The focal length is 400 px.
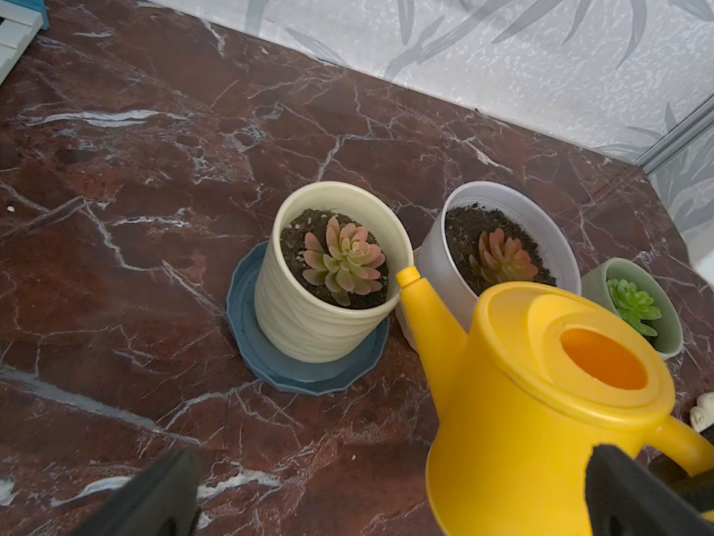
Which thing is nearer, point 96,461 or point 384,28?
point 96,461

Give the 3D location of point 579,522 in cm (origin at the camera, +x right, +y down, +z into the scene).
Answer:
(10.8, 11.4, 19.4)

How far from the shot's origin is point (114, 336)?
299 millimetres

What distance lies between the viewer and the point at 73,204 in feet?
1.085

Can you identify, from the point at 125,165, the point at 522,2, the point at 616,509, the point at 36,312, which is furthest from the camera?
the point at 522,2

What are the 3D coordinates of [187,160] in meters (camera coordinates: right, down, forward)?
(-0.158, -0.095, 0.387)

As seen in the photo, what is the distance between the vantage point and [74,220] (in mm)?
326

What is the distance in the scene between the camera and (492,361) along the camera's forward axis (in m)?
0.184

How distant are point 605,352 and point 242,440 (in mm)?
238

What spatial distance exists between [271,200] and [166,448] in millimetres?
213

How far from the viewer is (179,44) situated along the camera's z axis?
45.6 centimetres

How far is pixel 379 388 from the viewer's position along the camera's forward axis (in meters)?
0.349

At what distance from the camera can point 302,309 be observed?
0.862 feet

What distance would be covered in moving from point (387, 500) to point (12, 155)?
381 mm

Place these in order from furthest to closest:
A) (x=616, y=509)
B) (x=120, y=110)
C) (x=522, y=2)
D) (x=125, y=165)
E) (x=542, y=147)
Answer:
(x=542, y=147), (x=522, y=2), (x=120, y=110), (x=125, y=165), (x=616, y=509)

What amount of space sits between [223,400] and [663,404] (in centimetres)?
26.6

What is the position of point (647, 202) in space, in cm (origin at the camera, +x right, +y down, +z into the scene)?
(54.5, -11.5, 70.6)

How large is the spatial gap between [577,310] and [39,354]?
0.331 meters

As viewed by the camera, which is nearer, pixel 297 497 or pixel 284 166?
pixel 297 497

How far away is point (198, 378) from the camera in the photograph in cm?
30.5

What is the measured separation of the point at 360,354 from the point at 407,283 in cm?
10.9

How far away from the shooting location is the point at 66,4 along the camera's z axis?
42.3cm

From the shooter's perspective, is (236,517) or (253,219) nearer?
(236,517)
